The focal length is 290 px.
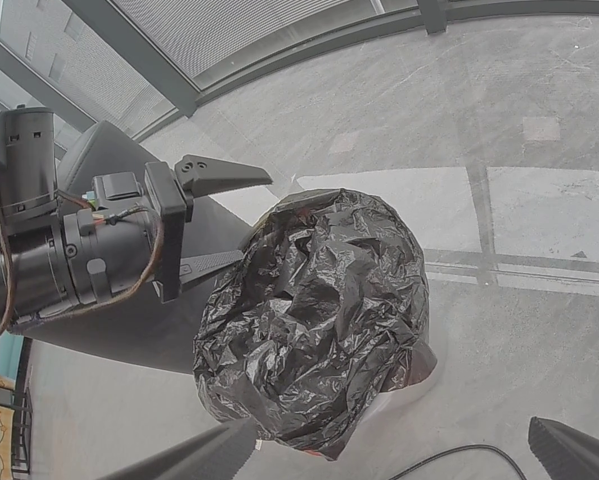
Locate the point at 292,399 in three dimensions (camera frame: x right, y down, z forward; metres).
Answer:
(-0.009, 0.103, 0.177)

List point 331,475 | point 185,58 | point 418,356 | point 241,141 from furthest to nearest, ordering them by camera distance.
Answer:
point 185,58, point 241,141, point 331,475, point 418,356

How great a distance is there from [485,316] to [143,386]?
99.3cm

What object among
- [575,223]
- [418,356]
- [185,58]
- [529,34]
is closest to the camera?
[418,356]

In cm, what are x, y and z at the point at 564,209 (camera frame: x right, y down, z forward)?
(42.1, -6.6, 34.4)

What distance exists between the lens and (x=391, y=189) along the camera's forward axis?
0.584 meters

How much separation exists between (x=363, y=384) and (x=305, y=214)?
0.608 feet

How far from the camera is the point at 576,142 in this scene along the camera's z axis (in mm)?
371

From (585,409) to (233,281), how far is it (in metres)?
0.480

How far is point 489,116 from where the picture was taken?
1.701ft

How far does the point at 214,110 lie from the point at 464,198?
1.477 metres

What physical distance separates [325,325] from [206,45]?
1718 millimetres

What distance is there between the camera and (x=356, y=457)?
1.251ft

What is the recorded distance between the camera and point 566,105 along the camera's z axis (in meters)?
0.415

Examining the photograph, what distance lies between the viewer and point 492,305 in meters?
0.365

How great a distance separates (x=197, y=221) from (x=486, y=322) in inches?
18.14

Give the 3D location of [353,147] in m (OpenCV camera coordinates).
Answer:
(0.128, -0.236, 0.724)

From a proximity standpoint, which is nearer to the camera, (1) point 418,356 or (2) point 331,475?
(1) point 418,356

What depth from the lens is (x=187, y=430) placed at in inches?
25.57

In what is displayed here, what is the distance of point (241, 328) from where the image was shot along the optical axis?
292mm

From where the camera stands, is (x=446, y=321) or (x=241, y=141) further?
(x=241, y=141)

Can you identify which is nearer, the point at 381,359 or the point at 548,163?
the point at 381,359

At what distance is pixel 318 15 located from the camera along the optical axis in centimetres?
107.0
